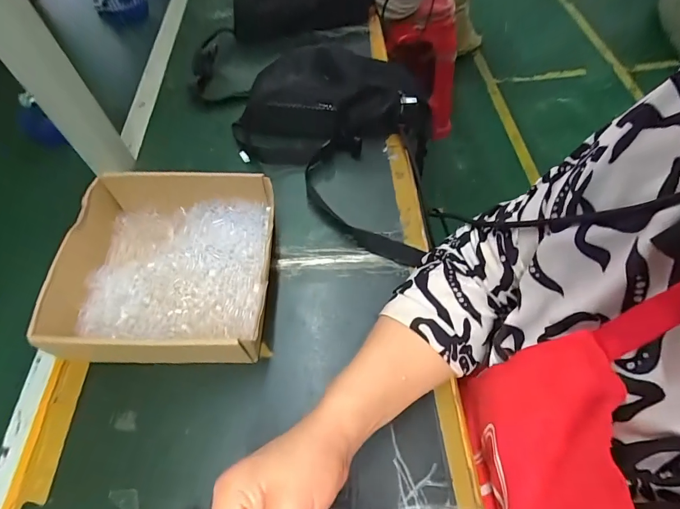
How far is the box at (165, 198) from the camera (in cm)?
42.0
